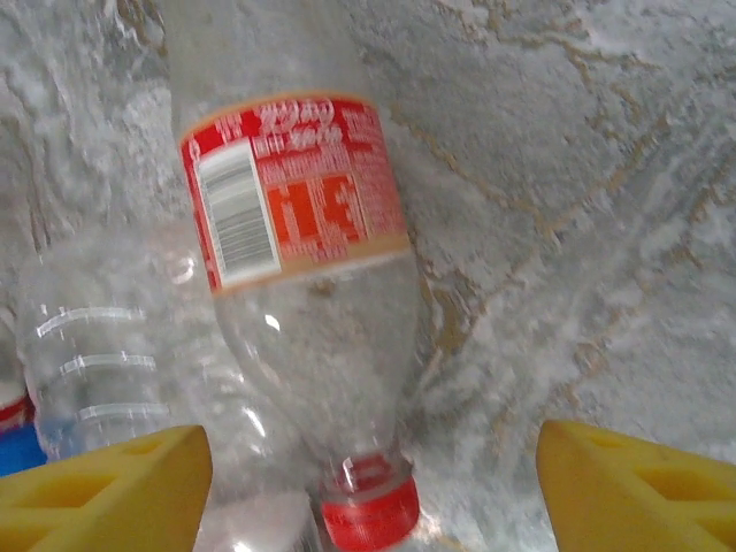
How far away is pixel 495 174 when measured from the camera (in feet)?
0.52

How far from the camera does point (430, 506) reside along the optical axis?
16.9 centimetres

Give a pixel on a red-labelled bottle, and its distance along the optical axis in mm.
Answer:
[293,194], 110 mm

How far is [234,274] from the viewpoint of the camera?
11.6cm

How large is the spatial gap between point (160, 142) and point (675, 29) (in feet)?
0.63

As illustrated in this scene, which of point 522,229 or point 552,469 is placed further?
point 522,229

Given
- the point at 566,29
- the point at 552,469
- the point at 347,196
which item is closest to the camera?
the point at 552,469

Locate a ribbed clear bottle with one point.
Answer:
(99, 362)

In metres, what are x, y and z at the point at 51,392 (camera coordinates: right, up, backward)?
(-0.142, -0.052, -0.198)

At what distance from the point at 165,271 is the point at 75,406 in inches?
2.96

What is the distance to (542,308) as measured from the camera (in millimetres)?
159

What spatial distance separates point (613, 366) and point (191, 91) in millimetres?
159

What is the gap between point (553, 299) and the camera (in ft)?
0.52

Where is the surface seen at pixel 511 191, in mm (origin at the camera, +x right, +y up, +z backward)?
(50, 30, -159)

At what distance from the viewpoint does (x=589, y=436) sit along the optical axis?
81mm

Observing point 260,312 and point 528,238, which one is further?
point 528,238

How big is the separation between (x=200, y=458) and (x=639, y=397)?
5.63 inches

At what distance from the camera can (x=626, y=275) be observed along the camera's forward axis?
0.15 metres

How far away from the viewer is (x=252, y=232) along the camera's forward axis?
4.40 inches
